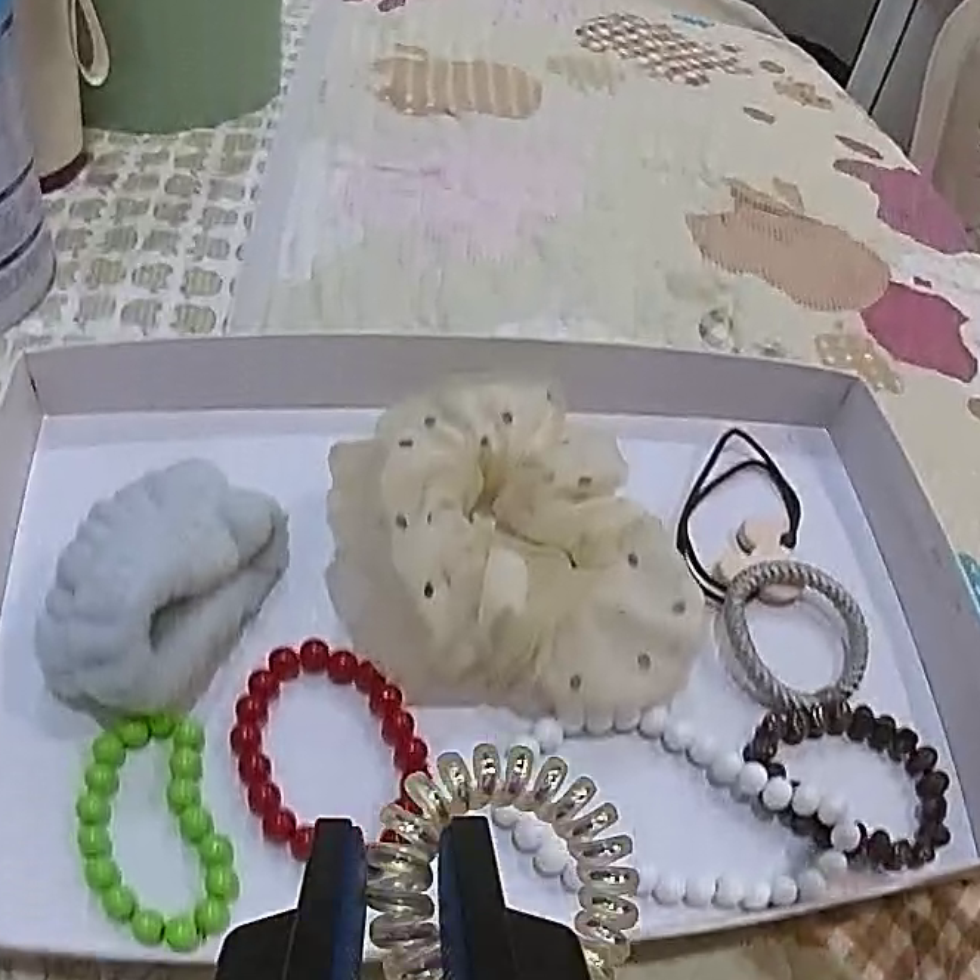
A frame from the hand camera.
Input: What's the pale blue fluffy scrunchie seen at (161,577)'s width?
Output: 0.057 m
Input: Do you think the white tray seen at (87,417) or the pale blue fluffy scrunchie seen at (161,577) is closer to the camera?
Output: The pale blue fluffy scrunchie
